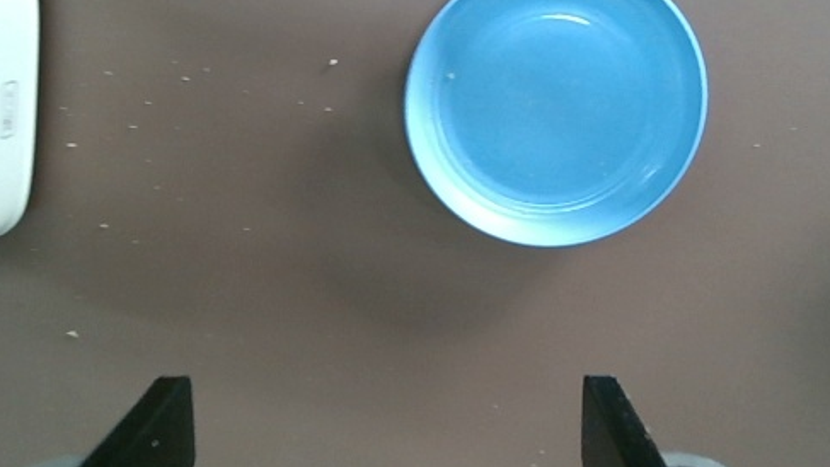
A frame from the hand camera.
the blue plate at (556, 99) left-right relation to gripper: right
axial distance tip to the blue plate (inches): 11.6
